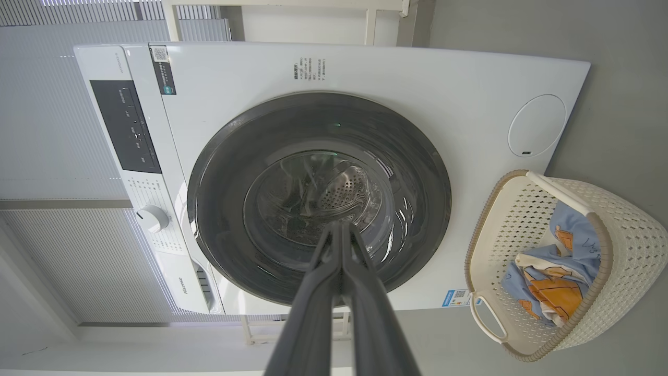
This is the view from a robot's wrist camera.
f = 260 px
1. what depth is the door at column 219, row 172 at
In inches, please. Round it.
The camera is 16 inches from the door at column 219, row 172.
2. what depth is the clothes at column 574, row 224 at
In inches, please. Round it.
The camera is 15 inches from the clothes at column 574, row 224.
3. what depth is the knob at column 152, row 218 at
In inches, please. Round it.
The camera is 19 inches from the knob at column 152, row 218.
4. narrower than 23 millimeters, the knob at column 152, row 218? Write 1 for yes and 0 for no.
0
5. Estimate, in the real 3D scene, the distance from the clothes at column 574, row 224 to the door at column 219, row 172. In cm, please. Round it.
I get 56 centimeters.
